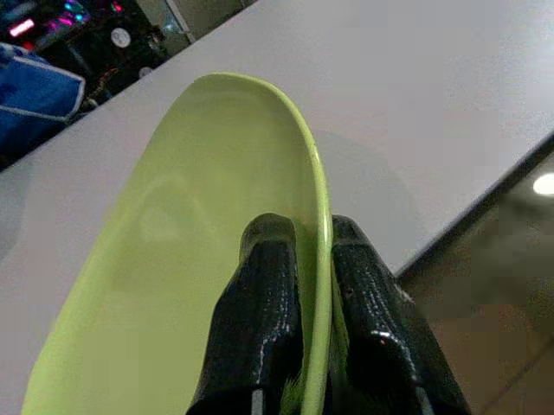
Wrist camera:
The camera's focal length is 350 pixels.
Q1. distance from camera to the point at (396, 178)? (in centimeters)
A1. 16.5 cm

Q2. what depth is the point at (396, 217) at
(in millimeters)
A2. 150 mm

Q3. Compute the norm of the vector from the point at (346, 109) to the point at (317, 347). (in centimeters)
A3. 18.3 cm

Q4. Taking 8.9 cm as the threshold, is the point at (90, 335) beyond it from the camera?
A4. Yes

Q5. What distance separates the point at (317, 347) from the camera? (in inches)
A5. 2.5 in

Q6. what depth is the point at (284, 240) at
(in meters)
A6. 0.074 m

